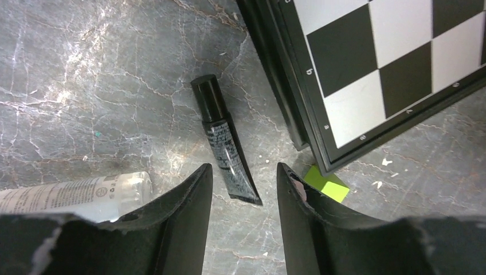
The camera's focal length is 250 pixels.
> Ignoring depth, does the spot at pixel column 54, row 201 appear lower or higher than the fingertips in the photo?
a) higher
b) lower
b)
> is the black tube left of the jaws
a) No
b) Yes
b)
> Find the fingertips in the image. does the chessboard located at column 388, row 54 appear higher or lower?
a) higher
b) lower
a)
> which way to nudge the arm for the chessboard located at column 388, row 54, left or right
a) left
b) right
b)
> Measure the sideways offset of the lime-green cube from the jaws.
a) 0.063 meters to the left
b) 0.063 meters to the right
b)
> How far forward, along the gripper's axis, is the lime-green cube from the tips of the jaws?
0.010 meters.
